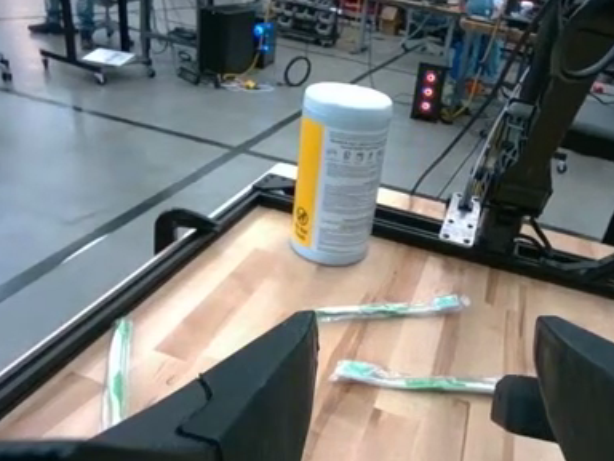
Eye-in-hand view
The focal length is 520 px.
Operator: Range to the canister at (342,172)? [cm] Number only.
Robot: 61.9
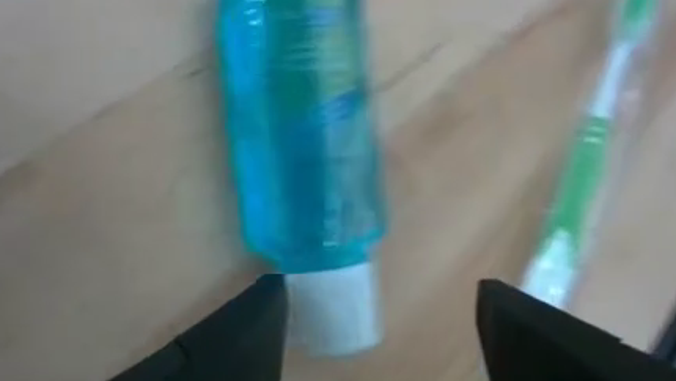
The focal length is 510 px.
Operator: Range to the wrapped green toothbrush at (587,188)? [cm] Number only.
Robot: 17.5
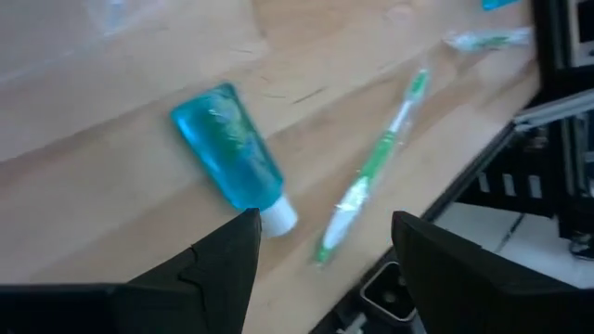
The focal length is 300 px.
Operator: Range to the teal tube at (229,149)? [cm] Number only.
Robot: 15.6
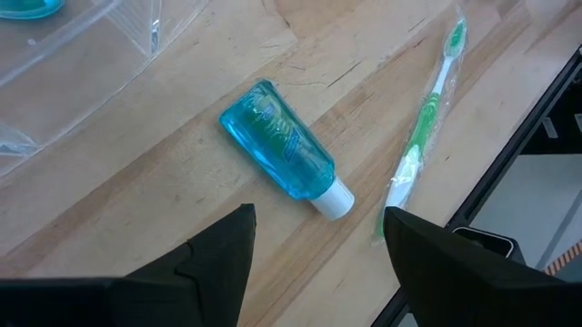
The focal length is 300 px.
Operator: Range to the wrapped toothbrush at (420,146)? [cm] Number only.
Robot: 21.5
